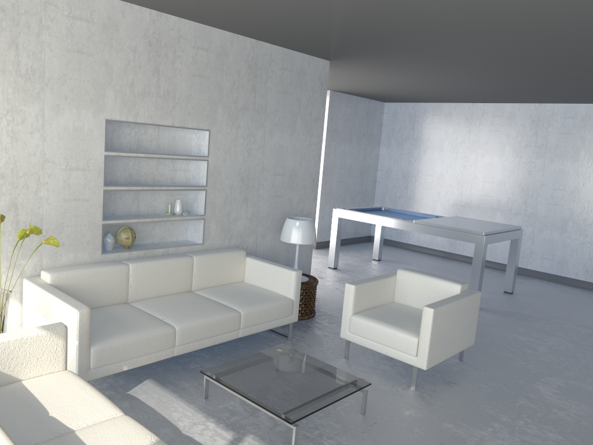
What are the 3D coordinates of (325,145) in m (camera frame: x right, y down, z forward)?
(0.45, -1.20, 8.03)

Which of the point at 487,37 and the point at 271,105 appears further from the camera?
the point at 271,105

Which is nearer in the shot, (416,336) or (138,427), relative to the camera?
(138,427)

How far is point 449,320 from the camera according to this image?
144 inches

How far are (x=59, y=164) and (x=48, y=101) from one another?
0.41 metres

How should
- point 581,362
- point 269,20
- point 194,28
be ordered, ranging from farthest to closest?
point 581,362
point 194,28
point 269,20

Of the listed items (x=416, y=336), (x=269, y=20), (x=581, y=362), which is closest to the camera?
(x=416, y=336)

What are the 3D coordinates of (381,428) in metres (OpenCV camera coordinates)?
(0.50, 1.21, 3.02)

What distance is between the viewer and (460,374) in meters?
3.89

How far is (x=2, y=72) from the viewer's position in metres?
3.13

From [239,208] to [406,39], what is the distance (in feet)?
6.66

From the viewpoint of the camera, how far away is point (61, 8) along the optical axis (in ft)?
10.9

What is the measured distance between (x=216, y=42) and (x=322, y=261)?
3.93 meters

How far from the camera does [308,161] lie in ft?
17.5

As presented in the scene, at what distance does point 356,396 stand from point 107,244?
2147 mm

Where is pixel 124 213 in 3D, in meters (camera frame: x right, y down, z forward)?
(-1.38, -0.07, 4.11)

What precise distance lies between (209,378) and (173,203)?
180 centimetres

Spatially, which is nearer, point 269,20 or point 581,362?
point 269,20

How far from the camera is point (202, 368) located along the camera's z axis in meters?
3.61

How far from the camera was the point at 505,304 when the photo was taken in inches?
234

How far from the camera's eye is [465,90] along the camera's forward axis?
6.61 metres

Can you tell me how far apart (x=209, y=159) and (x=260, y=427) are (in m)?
2.31

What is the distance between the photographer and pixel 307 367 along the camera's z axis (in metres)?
3.32
